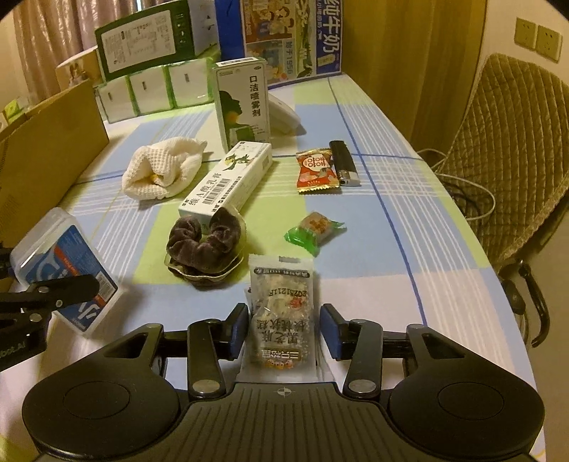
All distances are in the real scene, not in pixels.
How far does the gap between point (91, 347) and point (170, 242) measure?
106mm

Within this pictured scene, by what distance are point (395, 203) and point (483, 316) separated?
138 millimetres

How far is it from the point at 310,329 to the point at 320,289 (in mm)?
57

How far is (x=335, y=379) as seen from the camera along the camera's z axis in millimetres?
131

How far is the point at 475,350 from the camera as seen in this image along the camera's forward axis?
145 mm

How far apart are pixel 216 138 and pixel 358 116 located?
0.743ft

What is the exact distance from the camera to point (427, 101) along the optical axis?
0.659m

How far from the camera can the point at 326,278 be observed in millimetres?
194

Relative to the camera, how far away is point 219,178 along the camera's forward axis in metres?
0.239

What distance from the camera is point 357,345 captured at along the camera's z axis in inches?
3.13

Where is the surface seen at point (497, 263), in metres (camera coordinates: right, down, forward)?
(0.542, 0.042, 0.514)

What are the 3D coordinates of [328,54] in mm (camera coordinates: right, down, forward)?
(106, -447, 500)

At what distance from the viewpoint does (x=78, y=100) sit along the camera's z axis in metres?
0.273

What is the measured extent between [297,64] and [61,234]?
21.58 inches

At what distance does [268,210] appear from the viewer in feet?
0.806

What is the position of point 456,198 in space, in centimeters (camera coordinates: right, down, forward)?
(55.0, -15.2, 71.1)

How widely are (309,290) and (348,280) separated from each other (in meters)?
0.060

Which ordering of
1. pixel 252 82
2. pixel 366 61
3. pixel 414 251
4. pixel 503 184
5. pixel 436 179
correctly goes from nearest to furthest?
pixel 414 251 → pixel 252 82 → pixel 436 179 → pixel 503 184 → pixel 366 61

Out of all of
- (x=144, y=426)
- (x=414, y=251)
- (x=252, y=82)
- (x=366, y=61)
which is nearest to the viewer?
(x=144, y=426)

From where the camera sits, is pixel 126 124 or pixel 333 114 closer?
pixel 333 114

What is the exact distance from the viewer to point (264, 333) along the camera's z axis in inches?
5.17

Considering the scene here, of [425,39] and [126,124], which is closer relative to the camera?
[126,124]

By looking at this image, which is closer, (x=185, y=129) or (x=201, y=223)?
(x=201, y=223)
